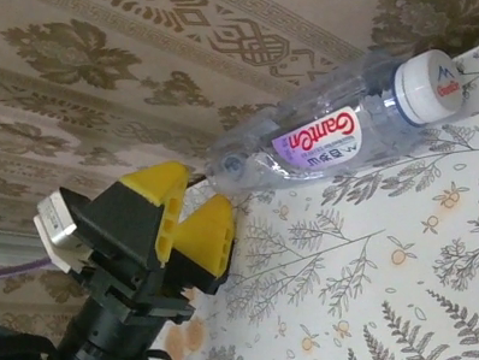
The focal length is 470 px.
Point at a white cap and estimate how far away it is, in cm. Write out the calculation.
Pixel: (429, 84)
Opposite edges: (415, 57), (440, 119)
Apparent size = sqrt((440 - 415)^2 + (119 - 57)^2) = 67 px
Actual size: about 3.0 cm
Distance = focal length * actual size / apparent size = 470 * 3.0 / 67 = 21.0 cm
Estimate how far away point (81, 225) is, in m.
0.29
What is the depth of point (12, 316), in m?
0.68
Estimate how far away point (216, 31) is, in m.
0.24
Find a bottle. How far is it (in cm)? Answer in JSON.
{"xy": [359, 117], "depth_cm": 22.9}
